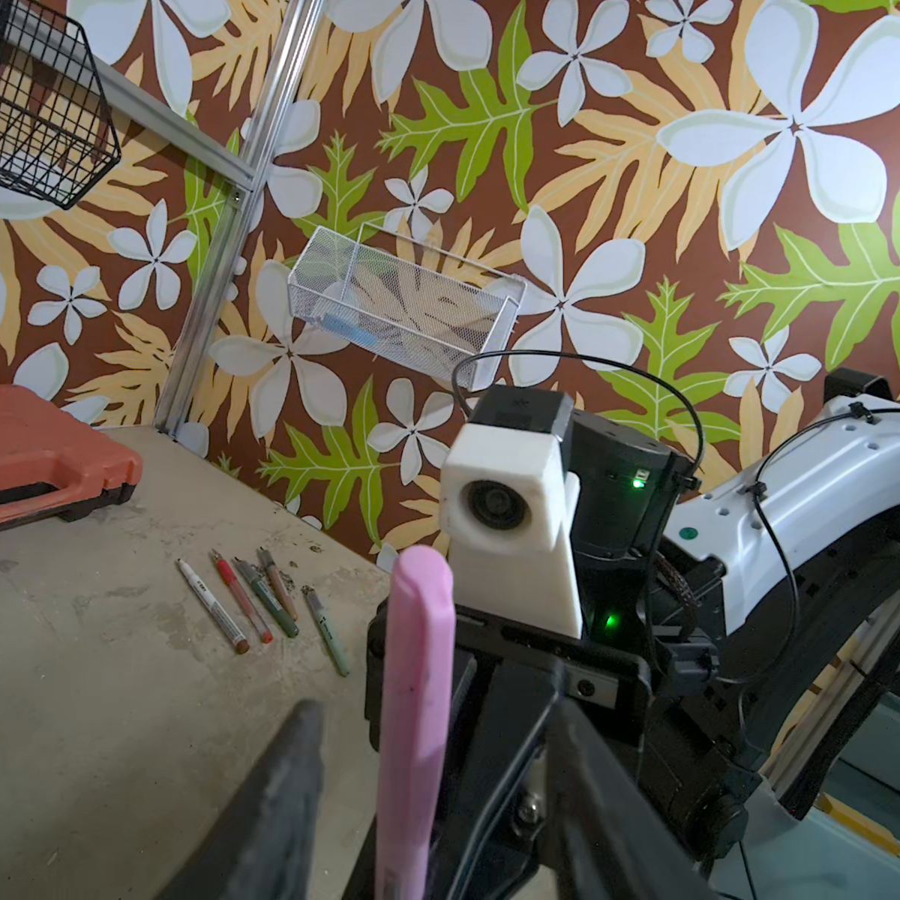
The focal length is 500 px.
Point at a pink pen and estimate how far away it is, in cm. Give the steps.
Location: (418, 607)
Endpoints: (381, 721), (448, 725)
Apparent size = √((448 − 381)² + (725 − 721)²) = 67 px
Physical size ≈ 1.2 cm
Distance from the camera = focal length × physical size ÷ apparent size = 500 × 1.2 ÷ 67 = 9.0 cm
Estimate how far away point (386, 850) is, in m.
0.09
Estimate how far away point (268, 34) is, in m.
0.70
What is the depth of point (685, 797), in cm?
37.1
